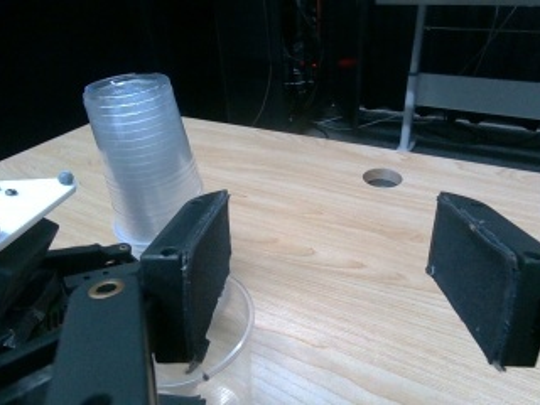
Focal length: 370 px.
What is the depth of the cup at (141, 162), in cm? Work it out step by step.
Physical span ≈ 5.0 cm
Edge pixels: (105, 171), (189, 151)
Span in pixels = √((189 - 105)² + (171 - 151)²) = 86 px
Depth = focal length × physical span / span in pixels = 370 × 5.0 / 86 = 21.5 cm
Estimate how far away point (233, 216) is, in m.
0.413
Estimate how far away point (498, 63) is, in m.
1.715
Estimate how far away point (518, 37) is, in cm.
163.5
